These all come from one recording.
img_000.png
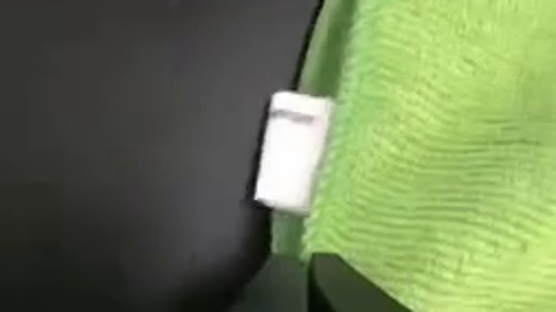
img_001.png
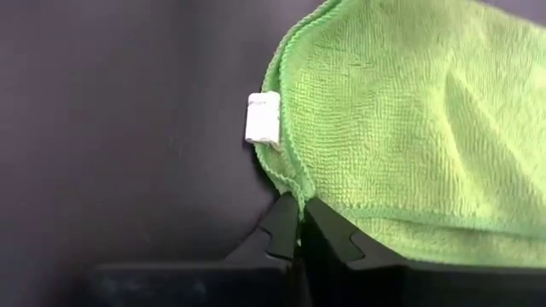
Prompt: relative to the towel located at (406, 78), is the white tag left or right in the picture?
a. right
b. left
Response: b.

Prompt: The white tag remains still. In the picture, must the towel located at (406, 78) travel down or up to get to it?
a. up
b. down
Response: b.

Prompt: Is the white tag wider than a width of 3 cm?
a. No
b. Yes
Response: a.

